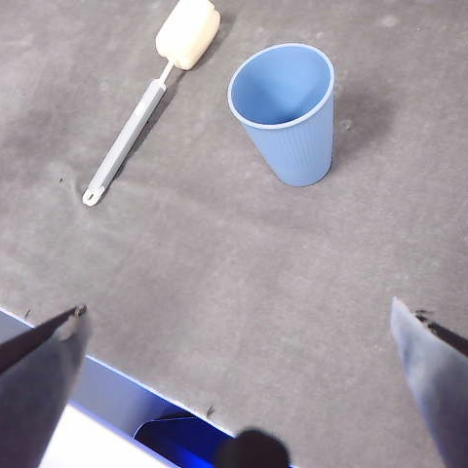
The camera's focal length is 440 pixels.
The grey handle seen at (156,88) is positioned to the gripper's left.
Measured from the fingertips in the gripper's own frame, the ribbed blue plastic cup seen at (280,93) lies 3 cm to the right, 5 cm up and 29 cm forward.
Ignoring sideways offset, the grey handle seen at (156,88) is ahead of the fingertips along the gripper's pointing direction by 42 cm.
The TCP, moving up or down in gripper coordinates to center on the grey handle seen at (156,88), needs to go 4 cm up.
